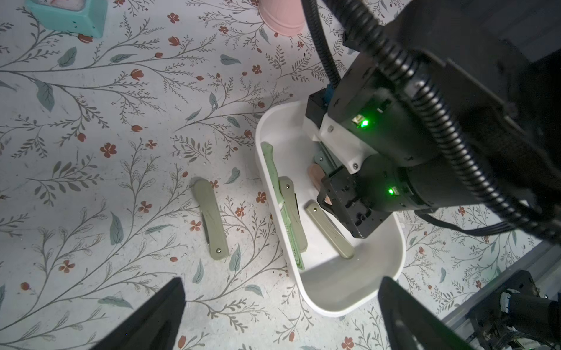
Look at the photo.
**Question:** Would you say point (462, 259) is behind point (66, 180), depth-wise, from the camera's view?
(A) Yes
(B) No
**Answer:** (A) Yes

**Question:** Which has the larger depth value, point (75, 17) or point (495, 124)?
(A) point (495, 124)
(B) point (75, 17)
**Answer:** (B) point (75, 17)

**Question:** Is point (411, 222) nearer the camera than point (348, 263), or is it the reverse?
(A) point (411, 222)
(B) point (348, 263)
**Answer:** (B) point (348, 263)

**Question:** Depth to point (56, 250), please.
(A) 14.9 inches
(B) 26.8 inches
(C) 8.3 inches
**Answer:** (C) 8.3 inches

